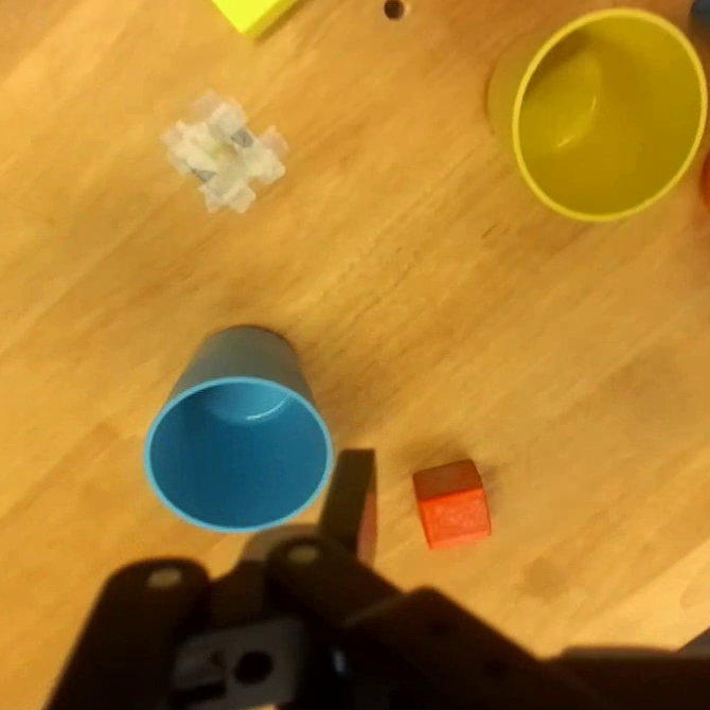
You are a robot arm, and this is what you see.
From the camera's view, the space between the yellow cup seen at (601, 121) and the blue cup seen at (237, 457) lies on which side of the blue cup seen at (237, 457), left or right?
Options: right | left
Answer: right
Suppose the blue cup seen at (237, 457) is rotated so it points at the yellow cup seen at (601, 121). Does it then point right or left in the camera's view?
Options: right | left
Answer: right
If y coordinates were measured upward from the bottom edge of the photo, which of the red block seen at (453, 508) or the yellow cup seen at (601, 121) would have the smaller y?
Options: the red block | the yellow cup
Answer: the red block
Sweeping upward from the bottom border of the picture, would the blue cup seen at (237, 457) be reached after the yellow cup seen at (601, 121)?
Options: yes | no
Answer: no
